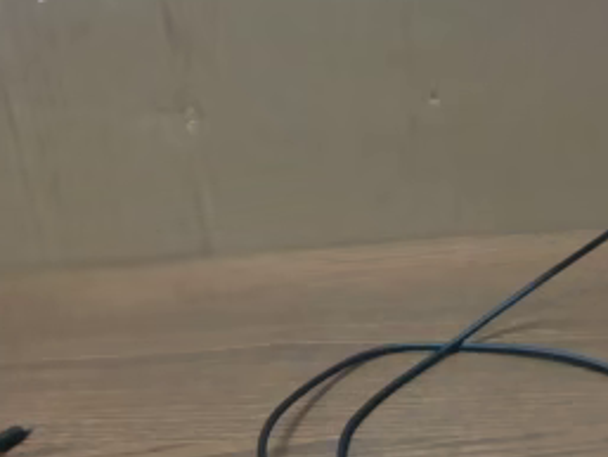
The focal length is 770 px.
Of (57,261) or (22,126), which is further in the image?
(57,261)

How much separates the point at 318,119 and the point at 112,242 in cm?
21.1

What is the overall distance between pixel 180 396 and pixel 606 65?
0.388 metres

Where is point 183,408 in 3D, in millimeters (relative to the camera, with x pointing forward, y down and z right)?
(450, 107, -72)

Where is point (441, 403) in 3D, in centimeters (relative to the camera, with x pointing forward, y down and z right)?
(42.5, 9.8, 7.6)

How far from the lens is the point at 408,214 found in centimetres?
62.9

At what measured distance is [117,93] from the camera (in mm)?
621

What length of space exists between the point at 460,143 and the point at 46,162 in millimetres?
342

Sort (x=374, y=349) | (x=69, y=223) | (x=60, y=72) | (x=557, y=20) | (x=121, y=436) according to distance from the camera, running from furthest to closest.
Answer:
(x=69, y=223), (x=60, y=72), (x=557, y=20), (x=374, y=349), (x=121, y=436)

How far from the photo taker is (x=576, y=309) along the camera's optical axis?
50.1cm

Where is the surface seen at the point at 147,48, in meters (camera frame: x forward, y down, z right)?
(0.606, -0.139, -0.122)

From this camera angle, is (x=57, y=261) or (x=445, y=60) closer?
(x=445, y=60)

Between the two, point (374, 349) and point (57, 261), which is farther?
point (57, 261)

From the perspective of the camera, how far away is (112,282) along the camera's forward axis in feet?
2.080

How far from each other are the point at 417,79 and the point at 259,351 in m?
0.243

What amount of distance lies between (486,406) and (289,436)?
10.9 cm

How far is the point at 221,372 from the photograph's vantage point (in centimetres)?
48.2

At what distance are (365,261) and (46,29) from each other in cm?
31.0

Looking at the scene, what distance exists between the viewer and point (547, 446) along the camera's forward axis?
1.246ft

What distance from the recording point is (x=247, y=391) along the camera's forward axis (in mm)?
458

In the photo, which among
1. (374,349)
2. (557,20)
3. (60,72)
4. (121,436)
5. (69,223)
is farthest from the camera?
(69,223)

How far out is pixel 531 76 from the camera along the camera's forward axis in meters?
0.581

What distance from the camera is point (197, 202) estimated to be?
64.7 centimetres
